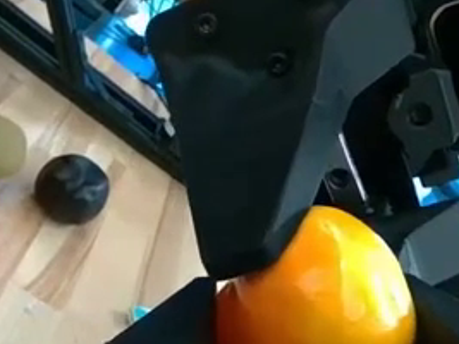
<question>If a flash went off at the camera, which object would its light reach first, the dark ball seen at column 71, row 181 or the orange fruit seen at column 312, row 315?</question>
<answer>The orange fruit</answer>
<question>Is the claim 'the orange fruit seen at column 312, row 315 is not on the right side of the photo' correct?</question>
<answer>No</answer>
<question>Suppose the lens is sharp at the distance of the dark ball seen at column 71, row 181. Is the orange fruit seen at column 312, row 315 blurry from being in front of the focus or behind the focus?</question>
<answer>In front of the focus</answer>
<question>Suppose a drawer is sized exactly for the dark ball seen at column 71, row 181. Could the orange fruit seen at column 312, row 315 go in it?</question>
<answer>Yes</answer>
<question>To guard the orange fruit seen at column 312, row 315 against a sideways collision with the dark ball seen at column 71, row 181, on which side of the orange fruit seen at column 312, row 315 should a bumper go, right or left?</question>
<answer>Left</answer>
